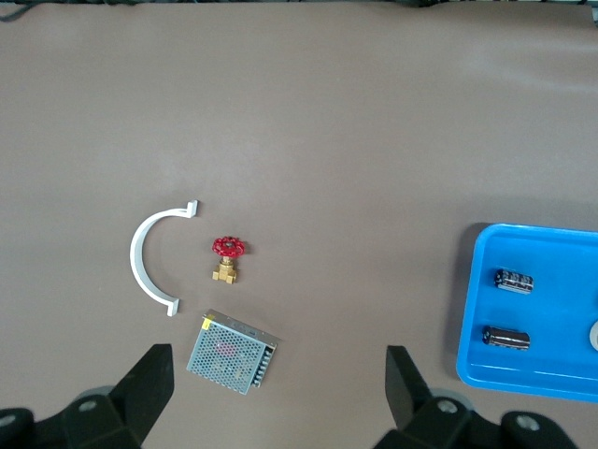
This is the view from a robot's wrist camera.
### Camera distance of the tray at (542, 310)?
Around 57.7 centimetres

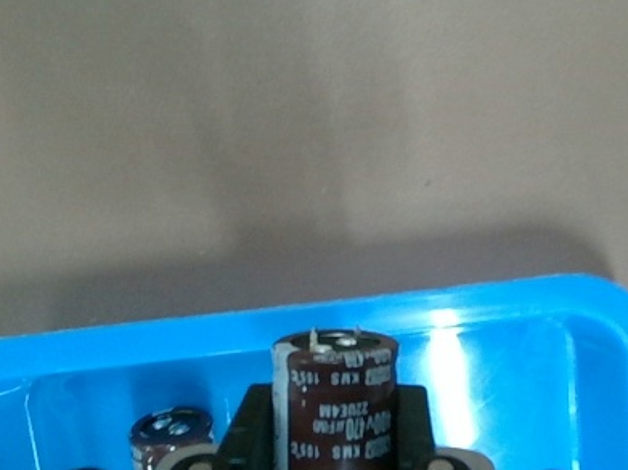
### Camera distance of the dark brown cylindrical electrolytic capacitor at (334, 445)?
Around 13.6 centimetres

